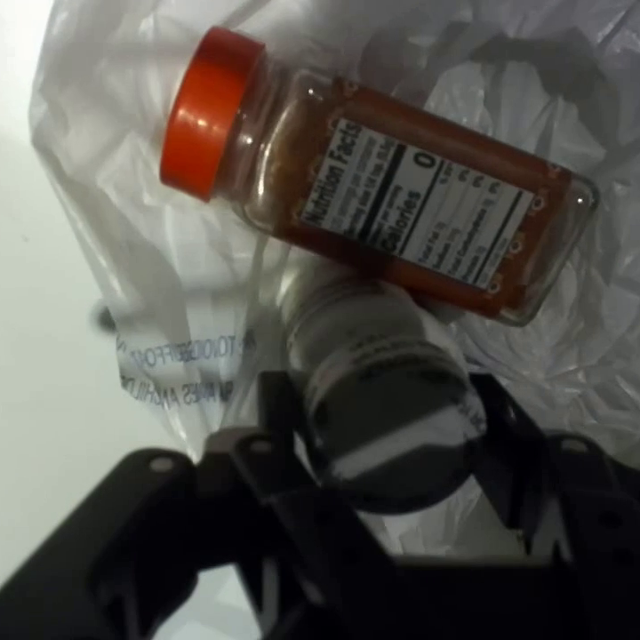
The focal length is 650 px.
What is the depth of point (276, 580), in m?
0.102
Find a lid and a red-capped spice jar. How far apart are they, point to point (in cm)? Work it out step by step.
Lid: pixel (227, 56), depth ≈ 15.4 cm
Red-capped spice jar: pixel (357, 176), depth ≈ 16.0 cm
Offset in the image plane ≈ 4.2 cm
Depth offset = 16.0 - 15.4 = 0.6 cm
Straight-line distance = sqrt(offset in the image plane^2 + depth offset^2) = sqrt(4.2^2 + 0.6^2) = 4.2 cm
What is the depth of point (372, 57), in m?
0.181
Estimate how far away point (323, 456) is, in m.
0.143
